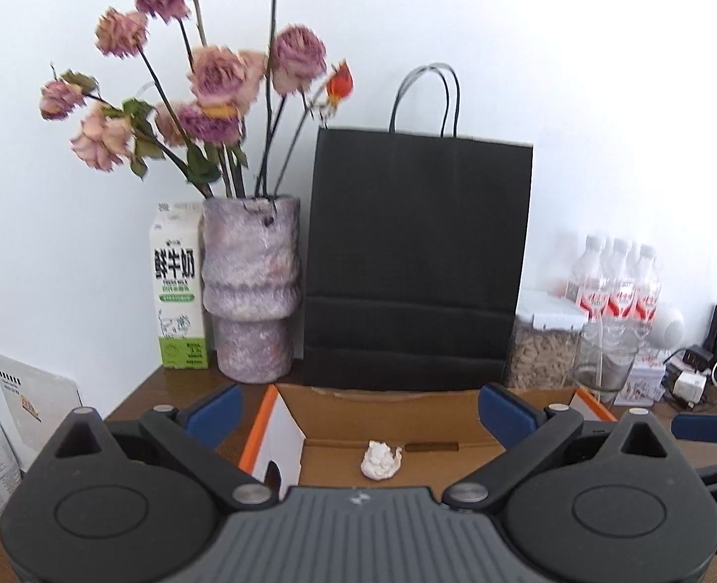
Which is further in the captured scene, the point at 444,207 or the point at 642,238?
the point at 642,238

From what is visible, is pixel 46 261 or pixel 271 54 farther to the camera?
pixel 46 261

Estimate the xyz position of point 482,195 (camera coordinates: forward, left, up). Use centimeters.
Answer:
(39.1, -13.9, 10.8)

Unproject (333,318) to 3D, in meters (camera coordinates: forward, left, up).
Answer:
(0.440, 0.030, -0.032)

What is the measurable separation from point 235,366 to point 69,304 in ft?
1.482

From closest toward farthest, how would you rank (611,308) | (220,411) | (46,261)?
(220,411), (611,308), (46,261)

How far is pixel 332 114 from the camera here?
28.9 cm

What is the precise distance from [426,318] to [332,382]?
0.143m

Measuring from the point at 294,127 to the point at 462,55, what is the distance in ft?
0.879

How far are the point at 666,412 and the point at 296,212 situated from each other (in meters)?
0.605

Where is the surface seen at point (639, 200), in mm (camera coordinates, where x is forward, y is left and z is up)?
(476, -470, 154)

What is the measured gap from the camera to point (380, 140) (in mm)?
397

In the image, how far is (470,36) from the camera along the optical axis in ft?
1.421

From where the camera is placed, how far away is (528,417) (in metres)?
0.098

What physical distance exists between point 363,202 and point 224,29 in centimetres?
37.8

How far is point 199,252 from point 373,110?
305 millimetres

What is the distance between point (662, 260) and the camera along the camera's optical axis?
497mm

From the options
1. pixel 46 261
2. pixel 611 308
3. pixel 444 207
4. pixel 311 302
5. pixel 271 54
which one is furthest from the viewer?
pixel 46 261

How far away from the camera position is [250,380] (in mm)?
468

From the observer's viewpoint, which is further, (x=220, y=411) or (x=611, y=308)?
(x=611, y=308)

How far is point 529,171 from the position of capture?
369 millimetres

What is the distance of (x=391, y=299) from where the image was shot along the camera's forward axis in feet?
1.418

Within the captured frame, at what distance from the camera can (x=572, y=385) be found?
418mm
